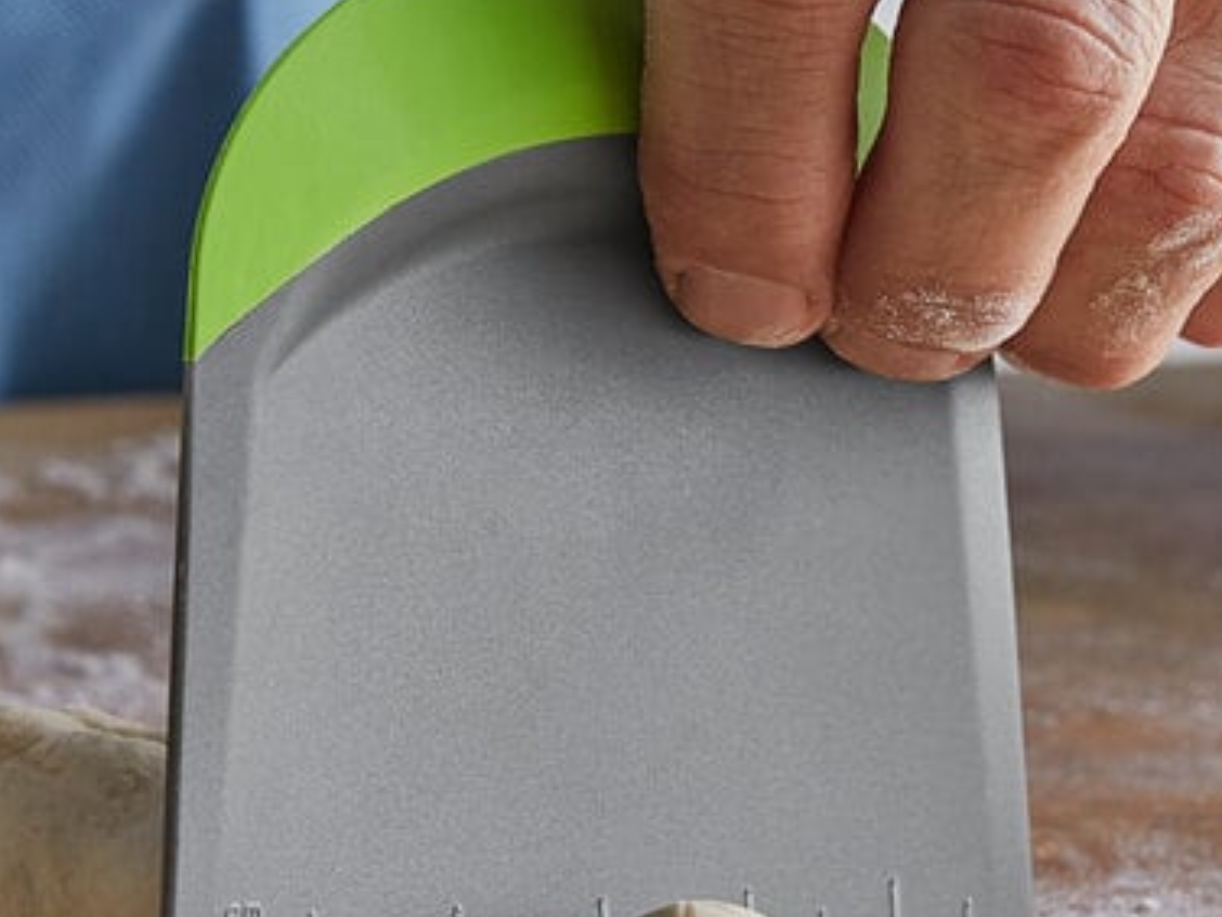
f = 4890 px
The distance between the camera and the dough cutter comes out to 64.4 centimetres.
Along the camera's viewing axis, the green silicone handle is 63.0 centimetres out.
